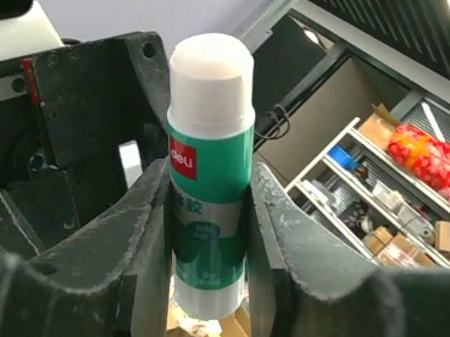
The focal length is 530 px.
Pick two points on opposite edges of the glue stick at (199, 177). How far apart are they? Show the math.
Physical span ≈ 1.8 cm
Endpoints: (171, 177), (249, 177)
Span in pixels = 249 − 171 = 78 px
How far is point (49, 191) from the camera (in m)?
0.225
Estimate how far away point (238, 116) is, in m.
0.111
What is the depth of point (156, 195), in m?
0.112
